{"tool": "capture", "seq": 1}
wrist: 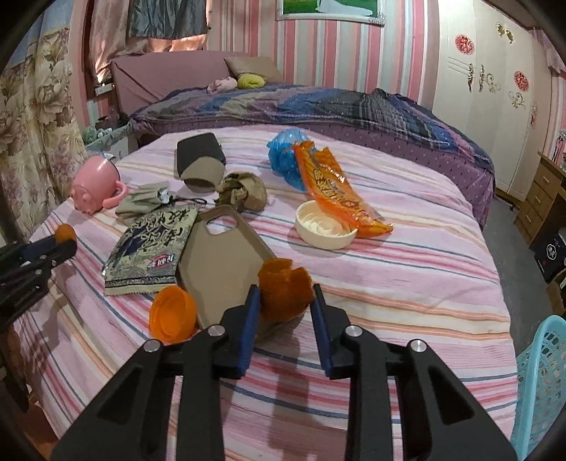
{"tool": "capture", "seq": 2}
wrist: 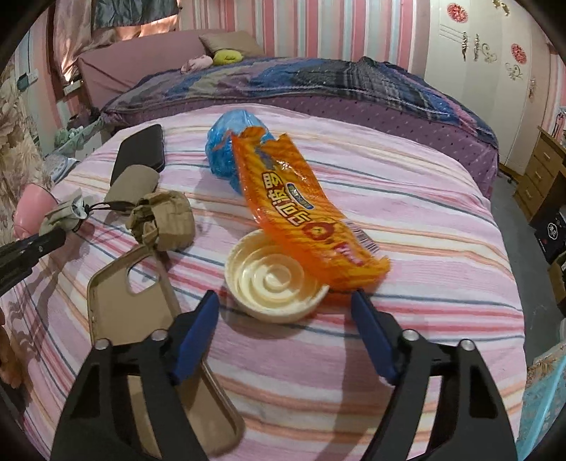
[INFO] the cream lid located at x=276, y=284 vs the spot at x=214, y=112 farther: the spot at x=214, y=112
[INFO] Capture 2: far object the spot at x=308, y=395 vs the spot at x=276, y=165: the spot at x=276, y=165
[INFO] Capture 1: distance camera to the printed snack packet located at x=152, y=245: 18.0 cm
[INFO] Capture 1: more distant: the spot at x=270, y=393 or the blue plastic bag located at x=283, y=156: the blue plastic bag located at x=283, y=156
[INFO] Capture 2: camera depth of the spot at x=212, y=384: 8.6 cm
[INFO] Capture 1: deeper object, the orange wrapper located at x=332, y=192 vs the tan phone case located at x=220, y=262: the orange wrapper
